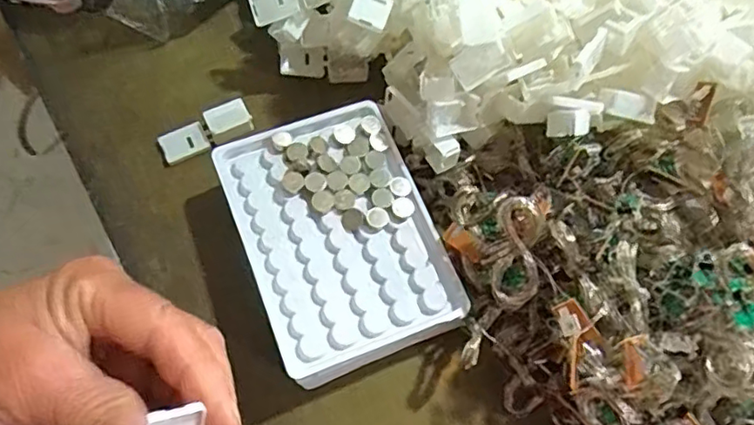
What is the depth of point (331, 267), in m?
0.301
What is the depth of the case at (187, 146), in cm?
35.7
